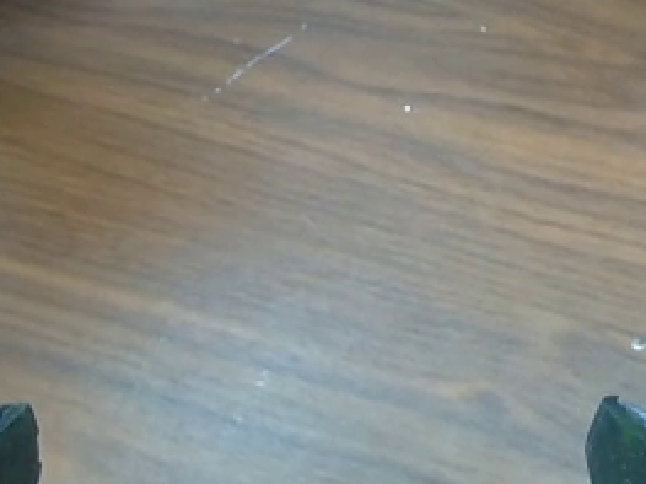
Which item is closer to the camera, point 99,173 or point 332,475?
point 332,475

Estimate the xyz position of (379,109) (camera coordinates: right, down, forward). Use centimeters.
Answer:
(1.8, -4.3, 31.9)

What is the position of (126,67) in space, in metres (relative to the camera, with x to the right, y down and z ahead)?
(-0.071, -0.062, 0.352)

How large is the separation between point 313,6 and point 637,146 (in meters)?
0.123

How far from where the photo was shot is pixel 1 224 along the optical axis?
335mm

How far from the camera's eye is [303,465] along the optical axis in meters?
0.273

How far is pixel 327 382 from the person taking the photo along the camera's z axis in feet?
0.927

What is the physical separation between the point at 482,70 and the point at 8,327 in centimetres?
17.6

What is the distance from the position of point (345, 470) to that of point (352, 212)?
0.081 meters

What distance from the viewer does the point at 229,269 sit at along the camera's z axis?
30.7 cm

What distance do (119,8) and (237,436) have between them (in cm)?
17.4

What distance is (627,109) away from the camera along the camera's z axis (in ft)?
0.978

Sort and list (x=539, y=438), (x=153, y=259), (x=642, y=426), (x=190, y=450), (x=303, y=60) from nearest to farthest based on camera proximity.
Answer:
1. (x=642, y=426)
2. (x=539, y=438)
3. (x=190, y=450)
4. (x=153, y=259)
5. (x=303, y=60)

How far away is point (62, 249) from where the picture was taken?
325mm

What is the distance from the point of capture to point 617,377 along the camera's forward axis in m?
0.264

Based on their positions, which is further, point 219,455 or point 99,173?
point 99,173

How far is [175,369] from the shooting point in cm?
29.6

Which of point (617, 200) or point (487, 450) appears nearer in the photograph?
point (487, 450)

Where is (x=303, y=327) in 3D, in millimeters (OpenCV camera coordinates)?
(-6, 26, 292)

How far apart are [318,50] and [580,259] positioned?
117mm

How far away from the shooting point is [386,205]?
30.3 centimetres

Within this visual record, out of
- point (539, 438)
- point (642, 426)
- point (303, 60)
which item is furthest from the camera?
point (303, 60)

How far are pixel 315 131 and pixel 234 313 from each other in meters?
0.067
